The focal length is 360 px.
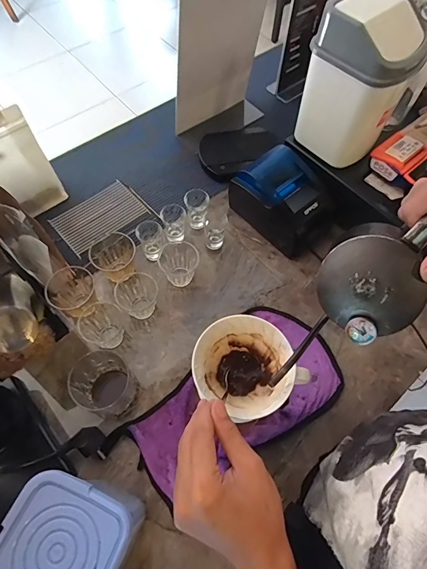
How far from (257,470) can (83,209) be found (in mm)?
530

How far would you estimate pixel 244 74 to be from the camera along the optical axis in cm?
80.8

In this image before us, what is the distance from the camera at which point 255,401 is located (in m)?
0.404

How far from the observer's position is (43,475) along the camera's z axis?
0.332 m

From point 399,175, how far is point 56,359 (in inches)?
25.18

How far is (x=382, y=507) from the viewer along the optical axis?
0.897ft

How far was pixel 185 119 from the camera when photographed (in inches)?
30.54

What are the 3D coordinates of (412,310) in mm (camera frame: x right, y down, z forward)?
(163, 21, 293)

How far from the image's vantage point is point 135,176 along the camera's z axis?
0.776 meters

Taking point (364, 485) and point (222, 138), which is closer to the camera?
point (364, 485)

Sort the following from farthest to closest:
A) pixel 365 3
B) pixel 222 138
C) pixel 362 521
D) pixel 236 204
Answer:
pixel 222 138 → pixel 236 204 → pixel 365 3 → pixel 362 521

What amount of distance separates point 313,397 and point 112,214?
1.529ft

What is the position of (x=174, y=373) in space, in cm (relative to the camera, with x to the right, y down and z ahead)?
(-6.3, 14.3, 57.0)

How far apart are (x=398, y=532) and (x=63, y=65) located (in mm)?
2801

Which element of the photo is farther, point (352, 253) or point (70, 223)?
point (70, 223)

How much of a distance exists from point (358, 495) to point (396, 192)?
501mm

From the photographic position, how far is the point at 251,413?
0.376 metres

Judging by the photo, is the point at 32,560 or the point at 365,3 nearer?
the point at 32,560

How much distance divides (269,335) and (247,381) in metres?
0.063

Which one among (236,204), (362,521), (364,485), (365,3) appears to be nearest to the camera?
(362,521)

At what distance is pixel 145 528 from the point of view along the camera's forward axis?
47.2 centimetres

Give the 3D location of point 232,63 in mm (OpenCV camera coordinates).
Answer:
(39, -461, 742)

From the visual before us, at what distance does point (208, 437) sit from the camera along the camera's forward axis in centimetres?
30.7
